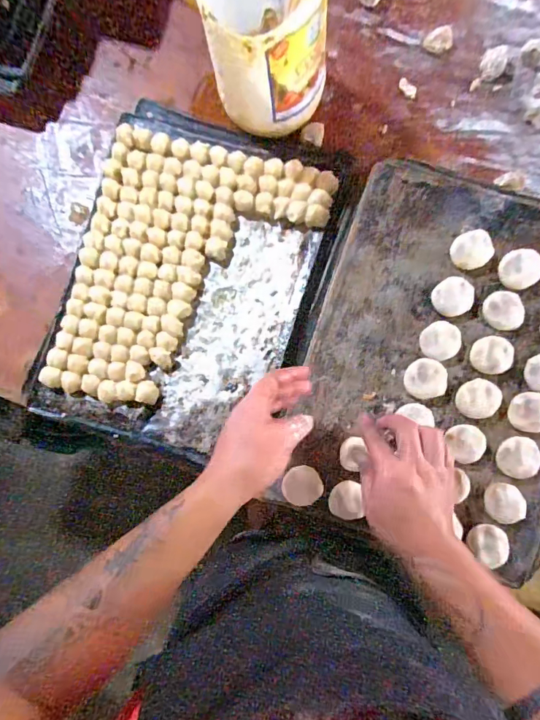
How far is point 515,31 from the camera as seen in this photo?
2.115 feet

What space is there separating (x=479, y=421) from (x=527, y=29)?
1.757ft

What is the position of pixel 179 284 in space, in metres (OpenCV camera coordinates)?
(-0.127, -0.094, 0.613)

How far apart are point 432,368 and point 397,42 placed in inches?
18.43

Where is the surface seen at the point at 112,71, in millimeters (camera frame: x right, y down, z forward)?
(-234, -410, 705)

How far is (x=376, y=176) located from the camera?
0.570m

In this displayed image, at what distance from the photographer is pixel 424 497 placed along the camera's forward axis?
1.357 feet

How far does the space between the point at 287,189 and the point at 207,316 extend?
0.654ft

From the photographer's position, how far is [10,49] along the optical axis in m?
0.670

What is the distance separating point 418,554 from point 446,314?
291 millimetres

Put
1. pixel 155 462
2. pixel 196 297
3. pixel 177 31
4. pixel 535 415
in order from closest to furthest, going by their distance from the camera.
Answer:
pixel 535 415, pixel 155 462, pixel 196 297, pixel 177 31

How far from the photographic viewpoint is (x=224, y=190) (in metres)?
0.620

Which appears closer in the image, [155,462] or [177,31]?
[155,462]

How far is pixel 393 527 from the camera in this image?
40.6cm

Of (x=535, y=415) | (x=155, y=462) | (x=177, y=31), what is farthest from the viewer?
(x=177, y=31)

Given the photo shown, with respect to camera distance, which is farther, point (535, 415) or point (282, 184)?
point (282, 184)

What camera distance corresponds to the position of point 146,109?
26.10 inches

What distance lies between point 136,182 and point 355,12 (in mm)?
391

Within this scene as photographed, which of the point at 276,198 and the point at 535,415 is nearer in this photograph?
the point at 535,415

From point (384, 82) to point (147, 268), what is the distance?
417mm

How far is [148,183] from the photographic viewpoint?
0.627 metres

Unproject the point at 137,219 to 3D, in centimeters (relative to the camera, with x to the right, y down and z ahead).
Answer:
(-18.3, -18.2, 62.2)

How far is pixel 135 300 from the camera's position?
0.610m
